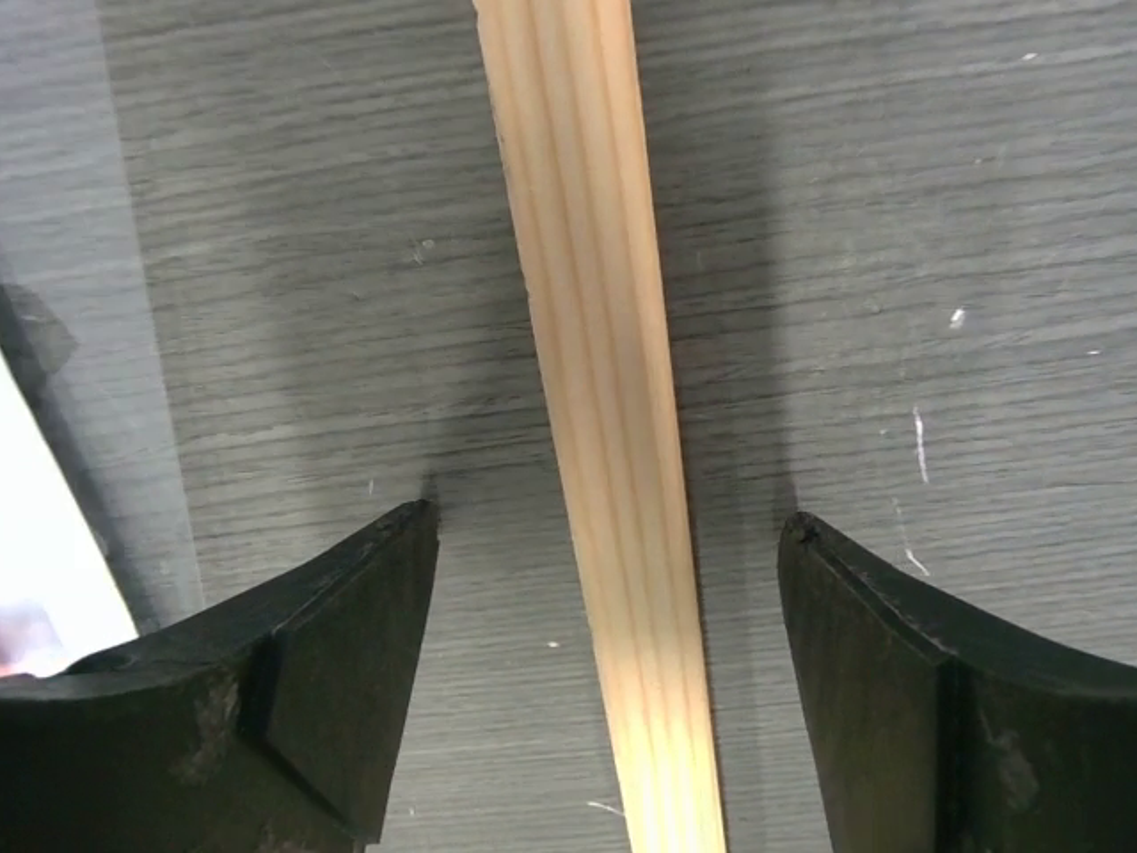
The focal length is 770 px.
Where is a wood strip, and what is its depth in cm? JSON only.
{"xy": [558, 43], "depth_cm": 10.2}
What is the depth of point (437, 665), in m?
0.17
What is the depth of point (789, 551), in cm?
14.2
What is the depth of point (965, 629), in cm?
8.8
